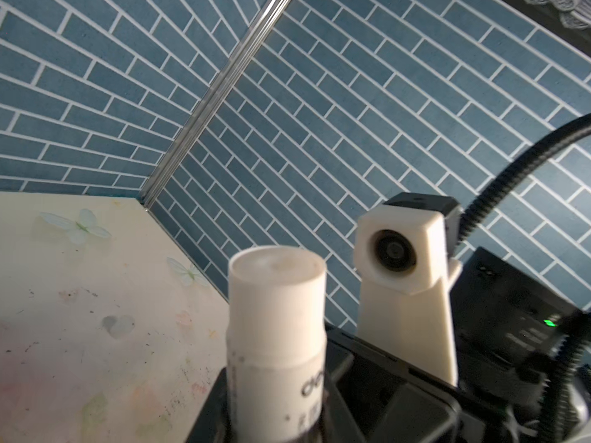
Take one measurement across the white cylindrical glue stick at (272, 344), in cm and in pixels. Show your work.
True size ≈ 2.3 cm
Edges: (227, 344), (326, 344)
Size in the image = 326 - 227 = 99 px
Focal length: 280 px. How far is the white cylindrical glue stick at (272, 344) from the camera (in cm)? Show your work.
Distance = focal length × true size / size in the image = 280 × 2.3 / 99 = 6.5 cm
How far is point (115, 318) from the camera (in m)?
0.435
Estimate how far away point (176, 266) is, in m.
0.646
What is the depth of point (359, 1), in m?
0.636
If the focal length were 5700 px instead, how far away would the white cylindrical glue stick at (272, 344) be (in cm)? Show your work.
Distance = focal length × true size / size in the image = 5700 × 2.3 / 99 = 132.4 cm
